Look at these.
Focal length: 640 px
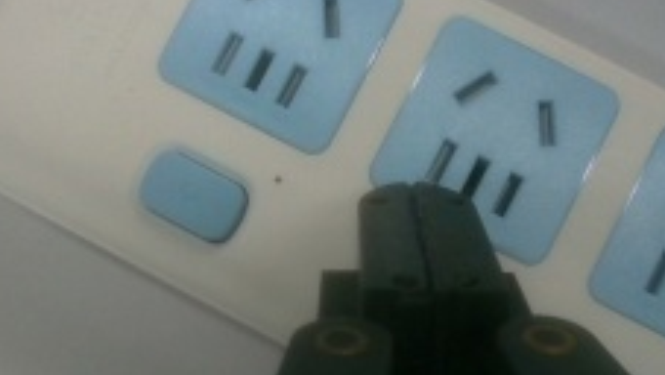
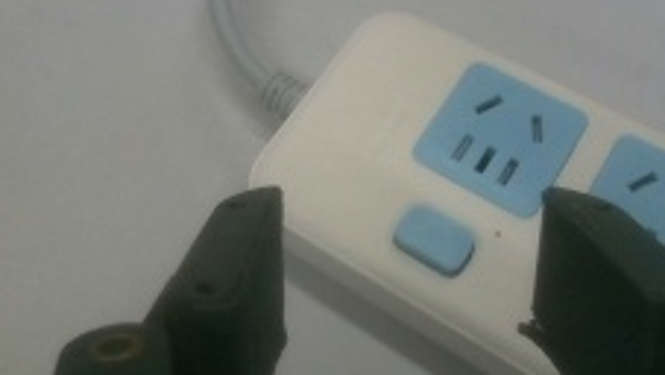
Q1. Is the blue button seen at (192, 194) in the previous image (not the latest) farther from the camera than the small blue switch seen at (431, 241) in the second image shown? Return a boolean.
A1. false

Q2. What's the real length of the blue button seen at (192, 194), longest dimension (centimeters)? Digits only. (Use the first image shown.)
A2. 1.8

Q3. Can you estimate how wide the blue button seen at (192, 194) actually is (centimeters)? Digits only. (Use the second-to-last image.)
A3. 1.2

